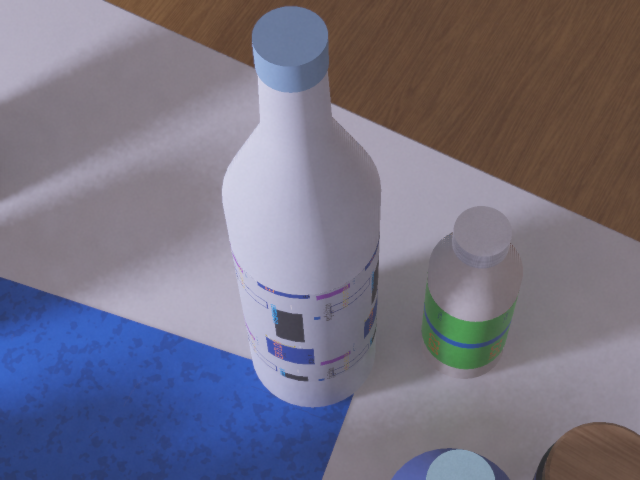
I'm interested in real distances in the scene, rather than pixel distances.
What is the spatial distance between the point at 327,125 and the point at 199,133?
1.035ft

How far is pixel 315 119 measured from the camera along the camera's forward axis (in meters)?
0.496

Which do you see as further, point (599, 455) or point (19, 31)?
point (19, 31)

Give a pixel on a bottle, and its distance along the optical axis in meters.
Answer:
[304, 223], 0.536 meters

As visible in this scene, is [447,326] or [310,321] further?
[447,326]

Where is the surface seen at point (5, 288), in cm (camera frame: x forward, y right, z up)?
(75.6, -20.0, -3.1)

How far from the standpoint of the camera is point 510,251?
63.2cm

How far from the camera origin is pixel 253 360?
711mm

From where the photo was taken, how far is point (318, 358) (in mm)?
649

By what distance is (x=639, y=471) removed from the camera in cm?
58.4

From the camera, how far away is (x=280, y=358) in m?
0.657

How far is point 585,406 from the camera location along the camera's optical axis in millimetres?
708

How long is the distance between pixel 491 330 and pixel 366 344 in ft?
0.231

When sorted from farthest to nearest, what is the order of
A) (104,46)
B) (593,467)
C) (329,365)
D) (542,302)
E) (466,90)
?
(466,90) > (104,46) > (542,302) > (329,365) > (593,467)

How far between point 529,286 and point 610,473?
0.607 ft

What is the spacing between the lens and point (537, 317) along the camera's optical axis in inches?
29.02

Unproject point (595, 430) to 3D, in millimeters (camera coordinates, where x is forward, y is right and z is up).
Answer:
(595, 138, -95)

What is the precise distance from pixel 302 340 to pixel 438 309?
0.081 metres
